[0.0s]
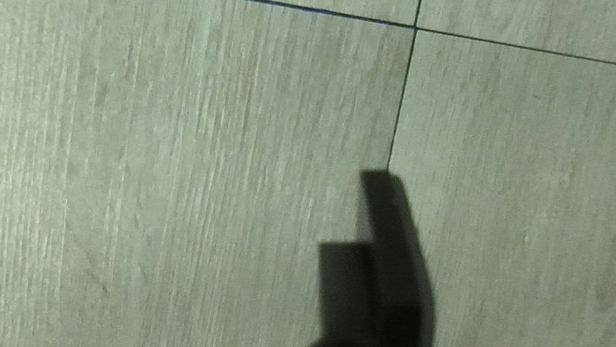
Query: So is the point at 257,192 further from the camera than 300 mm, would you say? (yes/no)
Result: Yes
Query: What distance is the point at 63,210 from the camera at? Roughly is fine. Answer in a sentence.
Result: The point at 63,210 sits about 435 mm away.
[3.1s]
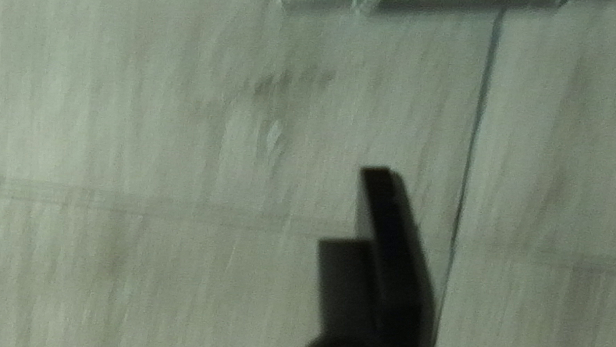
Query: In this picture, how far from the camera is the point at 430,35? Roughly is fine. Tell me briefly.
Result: Somewhere near 384 mm.
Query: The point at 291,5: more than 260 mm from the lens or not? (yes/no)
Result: Yes
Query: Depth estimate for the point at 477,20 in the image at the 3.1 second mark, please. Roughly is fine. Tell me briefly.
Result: Close to 382 mm.
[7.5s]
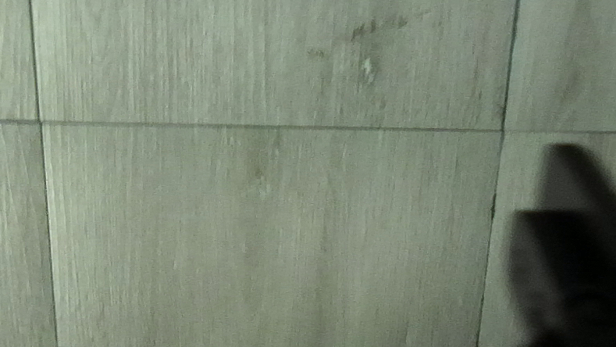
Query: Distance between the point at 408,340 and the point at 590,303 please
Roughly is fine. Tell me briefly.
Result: approx 508 mm
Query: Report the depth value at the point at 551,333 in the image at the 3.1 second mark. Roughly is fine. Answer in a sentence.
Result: The depth is 420 mm.
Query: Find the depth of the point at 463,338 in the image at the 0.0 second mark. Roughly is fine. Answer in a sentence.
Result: That's 475 mm.
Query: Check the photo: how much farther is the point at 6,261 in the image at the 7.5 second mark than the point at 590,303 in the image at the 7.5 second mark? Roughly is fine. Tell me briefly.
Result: 457 mm.
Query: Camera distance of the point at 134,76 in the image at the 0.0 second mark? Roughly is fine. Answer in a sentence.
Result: The camera is 422 mm from the point at 134,76 in the image at the 0.0 second mark.
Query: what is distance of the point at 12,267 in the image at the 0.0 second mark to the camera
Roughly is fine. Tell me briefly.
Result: About 439 mm from the camera.
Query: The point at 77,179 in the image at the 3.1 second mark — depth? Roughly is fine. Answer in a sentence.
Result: It's about 405 mm away.
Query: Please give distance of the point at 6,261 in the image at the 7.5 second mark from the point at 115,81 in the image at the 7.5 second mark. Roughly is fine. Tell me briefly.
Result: About 150 mm apart.
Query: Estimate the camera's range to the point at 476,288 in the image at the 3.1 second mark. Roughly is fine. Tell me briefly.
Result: Close to 415 mm.
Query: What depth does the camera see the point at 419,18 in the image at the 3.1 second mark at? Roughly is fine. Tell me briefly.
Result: Roughly 382 mm from the viewpoint.
